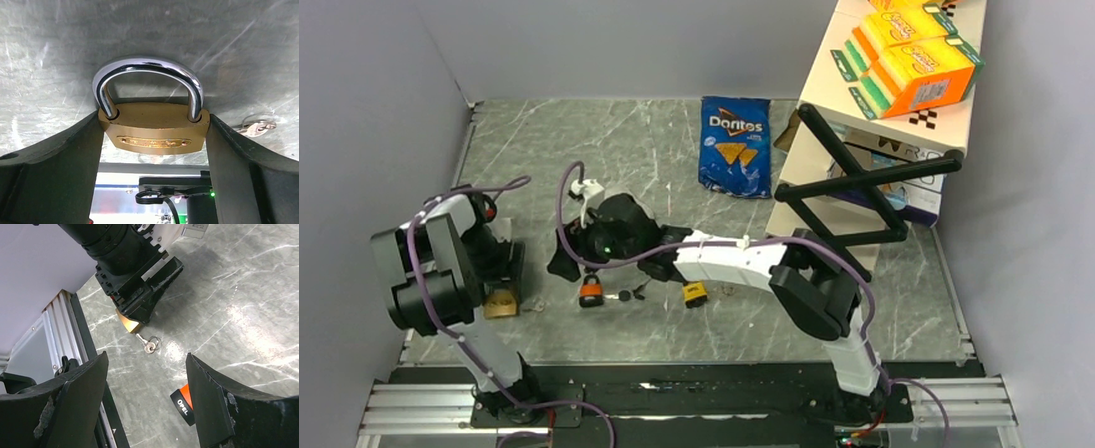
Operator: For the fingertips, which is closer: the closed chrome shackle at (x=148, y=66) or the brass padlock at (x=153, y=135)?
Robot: brass padlock
